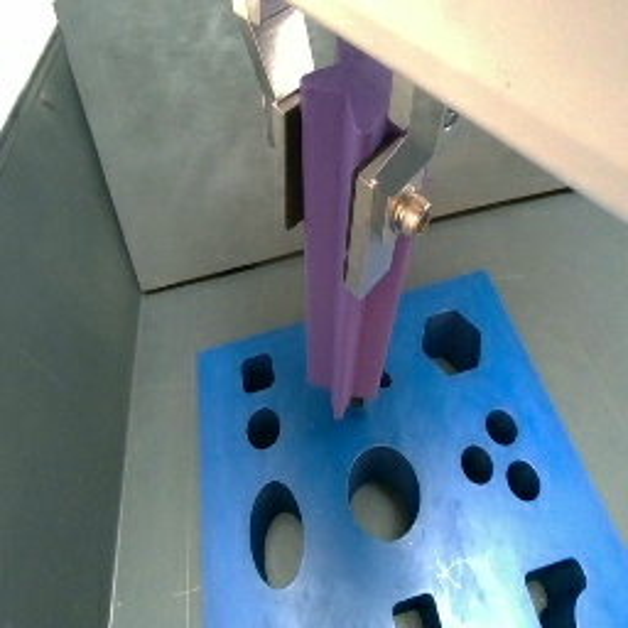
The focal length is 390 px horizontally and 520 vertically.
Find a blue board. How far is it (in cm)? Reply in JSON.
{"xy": [499, 501], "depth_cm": 22.2}
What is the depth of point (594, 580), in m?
0.200
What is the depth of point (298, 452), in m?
0.247
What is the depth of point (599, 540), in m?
0.208
